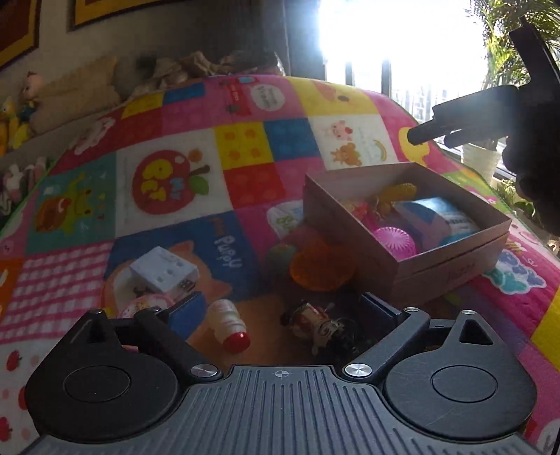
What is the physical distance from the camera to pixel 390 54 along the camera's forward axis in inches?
84.00

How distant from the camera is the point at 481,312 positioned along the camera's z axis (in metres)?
0.200

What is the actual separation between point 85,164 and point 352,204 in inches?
19.96

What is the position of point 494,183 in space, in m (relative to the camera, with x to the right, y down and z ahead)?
(1.538, -0.343, 1.388)

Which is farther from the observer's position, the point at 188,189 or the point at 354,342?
the point at 188,189

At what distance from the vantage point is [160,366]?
0.192 feet

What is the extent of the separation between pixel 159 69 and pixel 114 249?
3.370 ft

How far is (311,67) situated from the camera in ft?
3.017

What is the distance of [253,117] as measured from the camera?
0.498 meters

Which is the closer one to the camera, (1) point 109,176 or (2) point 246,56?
(1) point 109,176

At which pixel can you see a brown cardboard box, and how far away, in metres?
[451, 266], 0.199 metres

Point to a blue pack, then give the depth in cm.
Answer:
(437, 217), 27.2 cm

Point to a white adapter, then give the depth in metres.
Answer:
(164, 269), 0.262 metres

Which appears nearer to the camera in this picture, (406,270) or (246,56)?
(406,270)

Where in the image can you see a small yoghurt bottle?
(229, 325)

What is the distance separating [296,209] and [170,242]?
190 millimetres

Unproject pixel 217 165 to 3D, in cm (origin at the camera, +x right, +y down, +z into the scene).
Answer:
(-11.4, -11.9, 45.4)

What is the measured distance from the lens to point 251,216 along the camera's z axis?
385mm

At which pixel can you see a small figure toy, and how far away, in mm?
(311,323), 187 mm

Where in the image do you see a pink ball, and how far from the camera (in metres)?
[395, 239], 0.261 metres

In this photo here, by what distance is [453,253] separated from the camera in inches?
7.66

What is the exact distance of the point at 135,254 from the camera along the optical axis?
0.316m

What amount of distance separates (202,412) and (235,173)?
1.445ft
